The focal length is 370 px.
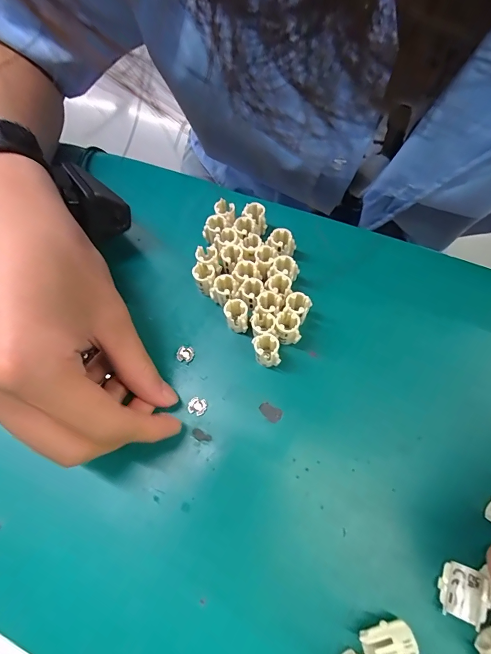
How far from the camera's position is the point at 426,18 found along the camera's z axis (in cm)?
22.7

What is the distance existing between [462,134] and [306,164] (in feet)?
0.383

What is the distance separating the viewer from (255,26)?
0.241 m

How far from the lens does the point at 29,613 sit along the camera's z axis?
183mm

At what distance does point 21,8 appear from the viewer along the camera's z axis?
254 millimetres

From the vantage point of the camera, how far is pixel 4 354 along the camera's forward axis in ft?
0.449

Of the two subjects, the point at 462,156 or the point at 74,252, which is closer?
the point at 74,252

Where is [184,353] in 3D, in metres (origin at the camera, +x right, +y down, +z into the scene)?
(-0.040, 0.017, 0.235)

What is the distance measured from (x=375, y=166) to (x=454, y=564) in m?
0.287

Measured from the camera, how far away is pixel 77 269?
0.173 metres

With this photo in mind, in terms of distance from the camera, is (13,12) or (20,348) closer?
(20,348)

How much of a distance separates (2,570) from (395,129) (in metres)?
0.379

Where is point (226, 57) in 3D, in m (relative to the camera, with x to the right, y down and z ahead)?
(-0.013, -0.188, 0.254)

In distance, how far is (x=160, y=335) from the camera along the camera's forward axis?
24.3cm

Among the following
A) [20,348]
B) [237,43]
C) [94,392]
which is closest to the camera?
[20,348]

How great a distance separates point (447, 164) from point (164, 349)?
0.775 feet

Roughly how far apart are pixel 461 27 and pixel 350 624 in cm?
33.9

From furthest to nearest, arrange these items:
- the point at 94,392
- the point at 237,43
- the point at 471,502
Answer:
the point at 237,43 → the point at 471,502 → the point at 94,392

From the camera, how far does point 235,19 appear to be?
9.36 inches

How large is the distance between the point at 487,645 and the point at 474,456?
9.4 centimetres

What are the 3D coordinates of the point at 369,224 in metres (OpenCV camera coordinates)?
(0.117, -0.097, 0.344)

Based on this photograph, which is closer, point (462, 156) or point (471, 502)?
point (471, 502)

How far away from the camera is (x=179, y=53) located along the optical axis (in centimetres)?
27.1
